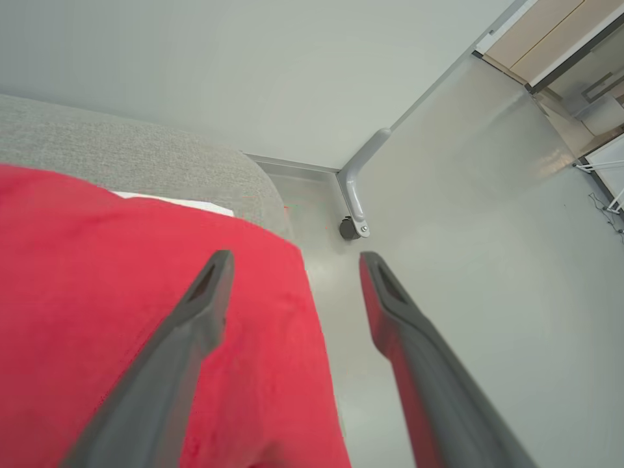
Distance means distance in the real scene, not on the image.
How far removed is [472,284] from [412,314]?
1283mm

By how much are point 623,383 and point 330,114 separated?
1.803 metres

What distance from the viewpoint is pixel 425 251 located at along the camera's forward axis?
116.8cm

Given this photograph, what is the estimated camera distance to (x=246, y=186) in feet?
0.966

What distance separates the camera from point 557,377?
4.017ft

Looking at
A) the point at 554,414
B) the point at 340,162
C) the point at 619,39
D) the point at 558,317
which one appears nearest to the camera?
the point at 340,162

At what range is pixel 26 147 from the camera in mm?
190

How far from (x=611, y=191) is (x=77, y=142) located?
12.070 feet

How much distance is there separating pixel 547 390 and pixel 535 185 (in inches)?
53.49

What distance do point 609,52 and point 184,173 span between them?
4208 millimetres

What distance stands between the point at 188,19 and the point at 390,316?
1.653ft

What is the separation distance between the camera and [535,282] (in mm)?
1470

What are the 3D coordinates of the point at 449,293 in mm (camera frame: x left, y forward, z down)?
(-463, 1126, 202)

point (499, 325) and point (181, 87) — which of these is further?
point (499, 325)

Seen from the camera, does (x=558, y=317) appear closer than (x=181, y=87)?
No

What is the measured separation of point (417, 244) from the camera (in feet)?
3.815

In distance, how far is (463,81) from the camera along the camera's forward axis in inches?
95.09

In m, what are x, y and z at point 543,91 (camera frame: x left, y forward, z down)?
(-2.328, 3.341, -1.430)

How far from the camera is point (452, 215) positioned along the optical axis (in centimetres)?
138.7

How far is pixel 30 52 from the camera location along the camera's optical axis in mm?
388

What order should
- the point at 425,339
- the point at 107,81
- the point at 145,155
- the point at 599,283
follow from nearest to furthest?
the point at 425,339
the point at 145,155
the point at 107,81
the point at 599,283

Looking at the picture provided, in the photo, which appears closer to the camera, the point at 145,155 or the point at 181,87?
the point at 145,155

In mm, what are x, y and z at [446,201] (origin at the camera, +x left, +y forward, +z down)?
(-571, 1420, -140)
